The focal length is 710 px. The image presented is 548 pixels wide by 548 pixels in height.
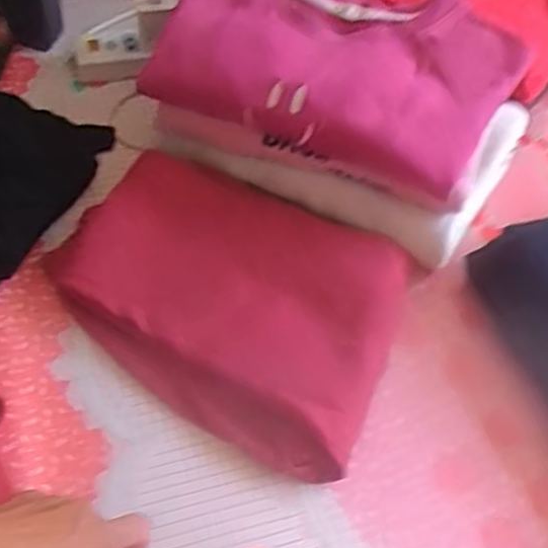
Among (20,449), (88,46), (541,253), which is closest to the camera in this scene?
(20,449)

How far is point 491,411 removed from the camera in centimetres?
64.3

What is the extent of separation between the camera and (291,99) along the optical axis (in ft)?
2.170

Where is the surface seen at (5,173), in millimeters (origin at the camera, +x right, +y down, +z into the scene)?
(-284, -105, 755)

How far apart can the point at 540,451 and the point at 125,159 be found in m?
0.526

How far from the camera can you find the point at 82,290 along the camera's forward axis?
2.173ft

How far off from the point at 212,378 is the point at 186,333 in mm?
51

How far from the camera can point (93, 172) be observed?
771mm

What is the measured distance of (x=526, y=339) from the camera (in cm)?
67.6

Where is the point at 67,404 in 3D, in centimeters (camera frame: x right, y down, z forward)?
(-18.5, 11.7, 62.0)

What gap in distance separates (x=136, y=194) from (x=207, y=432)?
25.3 centimetres

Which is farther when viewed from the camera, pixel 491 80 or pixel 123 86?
pixel 123 86

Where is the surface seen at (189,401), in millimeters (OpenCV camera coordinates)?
(-75, 113, 618)

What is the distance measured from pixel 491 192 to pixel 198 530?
1.578ft

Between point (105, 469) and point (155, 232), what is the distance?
23.0 cm

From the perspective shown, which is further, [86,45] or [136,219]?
[86,45]

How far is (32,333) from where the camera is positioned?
0.658 m

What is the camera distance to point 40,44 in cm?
89.6

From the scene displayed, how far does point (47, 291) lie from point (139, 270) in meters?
0.097

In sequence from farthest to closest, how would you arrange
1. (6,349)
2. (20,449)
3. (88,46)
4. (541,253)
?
1. (88,46)
2. (541,253)
3. (6,349)
4. (20,449)

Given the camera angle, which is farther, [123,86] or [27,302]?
[123,86]

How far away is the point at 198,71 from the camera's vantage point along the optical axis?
709 mm

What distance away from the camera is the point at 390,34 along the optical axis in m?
0.727
